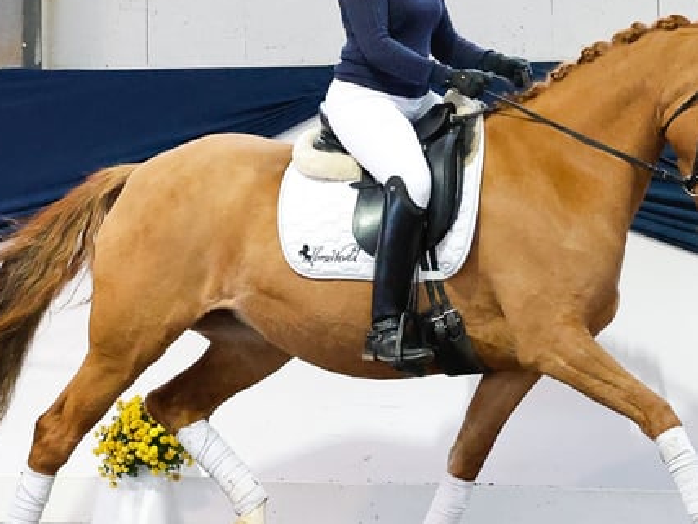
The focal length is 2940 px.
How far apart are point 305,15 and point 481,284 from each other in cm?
388

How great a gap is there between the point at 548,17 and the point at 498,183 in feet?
10.9

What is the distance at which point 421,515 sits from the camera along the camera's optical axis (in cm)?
1091

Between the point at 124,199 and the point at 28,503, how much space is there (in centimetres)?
103

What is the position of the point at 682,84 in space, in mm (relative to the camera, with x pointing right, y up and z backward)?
(992, 529, -8718)

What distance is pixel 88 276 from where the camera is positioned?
40.3 ft

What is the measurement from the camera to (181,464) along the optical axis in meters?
10.8

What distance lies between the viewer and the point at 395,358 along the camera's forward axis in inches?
341

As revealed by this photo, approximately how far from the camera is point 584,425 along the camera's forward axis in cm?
1142

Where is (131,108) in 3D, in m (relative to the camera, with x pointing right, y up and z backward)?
(-0.89, 0.63, -12.10)

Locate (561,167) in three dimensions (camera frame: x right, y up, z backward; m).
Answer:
(0.64, 0.29, -8.86)

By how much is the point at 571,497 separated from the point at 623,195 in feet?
7.06

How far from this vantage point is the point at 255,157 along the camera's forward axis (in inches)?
378

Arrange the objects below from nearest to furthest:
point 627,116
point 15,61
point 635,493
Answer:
point 627,116, point 635,493, point 15,61

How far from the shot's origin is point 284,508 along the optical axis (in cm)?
1119

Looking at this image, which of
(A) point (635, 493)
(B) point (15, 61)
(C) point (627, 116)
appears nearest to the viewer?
(C) point (627, 116)

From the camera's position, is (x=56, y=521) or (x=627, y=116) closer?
(x=627, y=116)

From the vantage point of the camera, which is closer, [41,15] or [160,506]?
[160,506]

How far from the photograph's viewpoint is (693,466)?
26.5ft

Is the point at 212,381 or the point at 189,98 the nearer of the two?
the point at 212,381

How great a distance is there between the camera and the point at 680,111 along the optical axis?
8665mm

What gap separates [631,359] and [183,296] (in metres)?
2.54

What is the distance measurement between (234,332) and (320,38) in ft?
9.13
